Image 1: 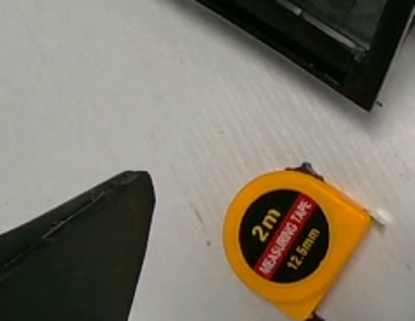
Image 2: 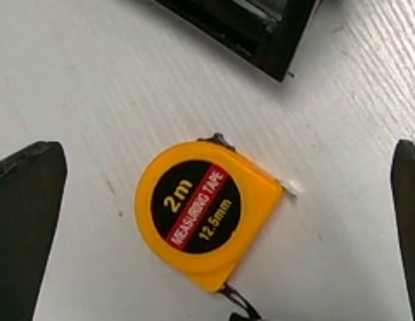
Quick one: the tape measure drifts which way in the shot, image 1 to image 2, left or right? left
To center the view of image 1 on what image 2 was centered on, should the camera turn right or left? right
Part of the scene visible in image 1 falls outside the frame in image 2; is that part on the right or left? left
